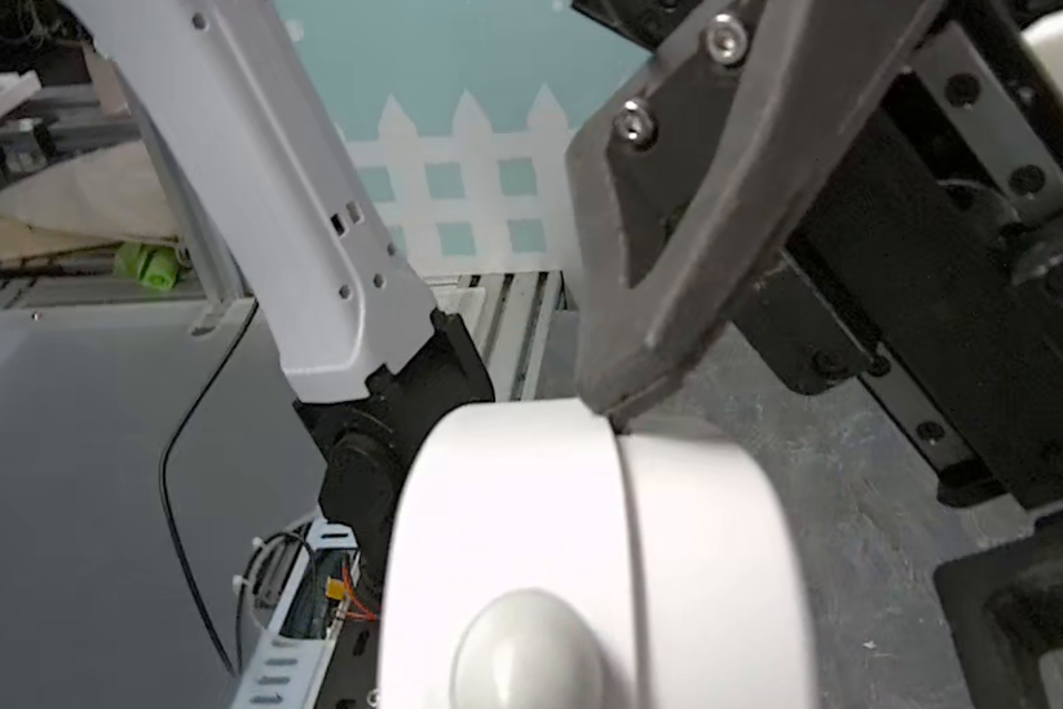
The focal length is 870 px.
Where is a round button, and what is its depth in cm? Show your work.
Pixel: (526, 678)
Edges: (451, 675), (607, 691)
Apparent span = √((607 - 451)² + (691 - 675)²) = 157 px
Actual span ≈ 1.3 cm
Distance from the camera = focal length × actual span / apparent span = 870 × 1.3 / 157 = 7.2 cm
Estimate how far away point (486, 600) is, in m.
0.078
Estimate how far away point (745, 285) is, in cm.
10.8
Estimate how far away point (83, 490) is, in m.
0.597
